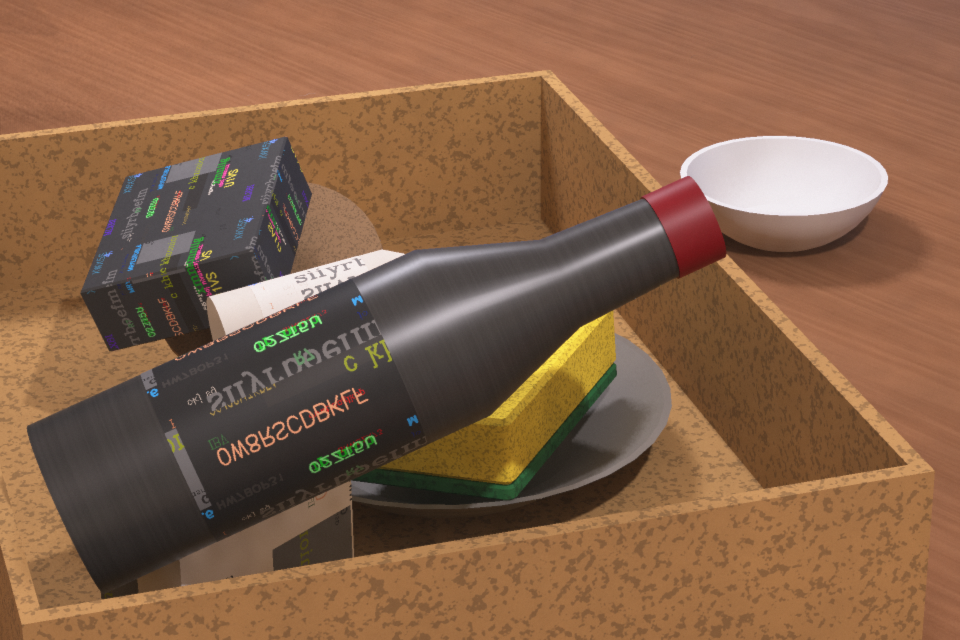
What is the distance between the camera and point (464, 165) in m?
1.183

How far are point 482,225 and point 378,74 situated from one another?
0.728 feet

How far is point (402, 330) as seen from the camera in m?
0.806

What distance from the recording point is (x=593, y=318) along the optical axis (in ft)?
2.743

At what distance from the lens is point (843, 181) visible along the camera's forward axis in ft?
3.966

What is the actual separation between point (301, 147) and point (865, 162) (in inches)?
10.50

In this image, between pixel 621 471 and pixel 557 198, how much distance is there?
0.223m

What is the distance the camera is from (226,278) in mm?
954

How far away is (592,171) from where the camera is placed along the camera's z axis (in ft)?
3.679

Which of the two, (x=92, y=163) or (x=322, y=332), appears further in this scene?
(x=92, y=163)

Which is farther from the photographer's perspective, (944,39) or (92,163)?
(944,39)

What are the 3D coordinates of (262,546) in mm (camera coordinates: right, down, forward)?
(-74, 77, 864)

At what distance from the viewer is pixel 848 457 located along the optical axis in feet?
2.918

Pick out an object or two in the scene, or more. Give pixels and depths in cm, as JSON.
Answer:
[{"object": "bowl", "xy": [786, 189], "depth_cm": 122.0}, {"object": "box", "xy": [194, 240], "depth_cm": 96.7}]

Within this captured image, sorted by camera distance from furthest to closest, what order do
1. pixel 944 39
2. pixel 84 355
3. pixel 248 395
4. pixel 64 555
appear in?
pixel 944 39 → pixel 84 355 → pixel 64 555 → pixel 248 395

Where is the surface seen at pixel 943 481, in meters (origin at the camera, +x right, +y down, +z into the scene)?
(0.179, 0.062, 0.983)

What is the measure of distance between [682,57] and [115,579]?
0.683 metres

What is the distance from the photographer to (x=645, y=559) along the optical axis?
81.8cm
